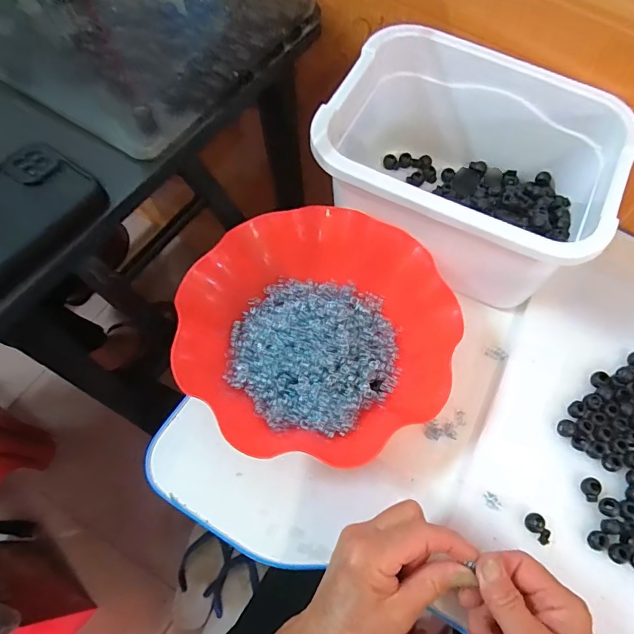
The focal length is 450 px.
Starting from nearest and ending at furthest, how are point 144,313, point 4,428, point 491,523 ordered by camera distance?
point 491,523, point 144,313, point 4,428

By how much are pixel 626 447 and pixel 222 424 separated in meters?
0.343

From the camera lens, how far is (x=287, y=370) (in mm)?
374

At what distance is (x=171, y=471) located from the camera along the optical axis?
1.248 feet

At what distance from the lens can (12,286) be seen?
0.349 metres

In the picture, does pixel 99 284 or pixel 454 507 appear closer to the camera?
pixel 454 507

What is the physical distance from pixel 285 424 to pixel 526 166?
368 millimetres

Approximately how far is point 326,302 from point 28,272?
22.7 centimetres

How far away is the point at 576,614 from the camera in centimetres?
24.4

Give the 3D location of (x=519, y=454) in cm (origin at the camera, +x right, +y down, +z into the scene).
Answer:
(17.7, 12.0, 35.9)

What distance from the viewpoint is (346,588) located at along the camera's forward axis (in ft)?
0.859

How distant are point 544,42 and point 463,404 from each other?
0.341 metres

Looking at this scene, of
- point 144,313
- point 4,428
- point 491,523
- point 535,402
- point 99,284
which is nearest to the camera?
point 491,523

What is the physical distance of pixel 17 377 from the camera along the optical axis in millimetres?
1156

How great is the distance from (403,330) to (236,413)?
6.74 inches

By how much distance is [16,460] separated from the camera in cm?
103.1

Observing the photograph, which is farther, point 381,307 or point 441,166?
point 441,166

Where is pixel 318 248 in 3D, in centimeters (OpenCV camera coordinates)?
(0.4, -6.1, 43.5)

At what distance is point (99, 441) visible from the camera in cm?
110.9

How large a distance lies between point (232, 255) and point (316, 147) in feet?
0.391

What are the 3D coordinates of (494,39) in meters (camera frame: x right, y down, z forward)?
(0.172, -0.260, 0.456)

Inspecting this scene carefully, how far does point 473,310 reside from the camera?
44.9cm

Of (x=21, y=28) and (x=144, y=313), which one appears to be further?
(x=144, y=313)
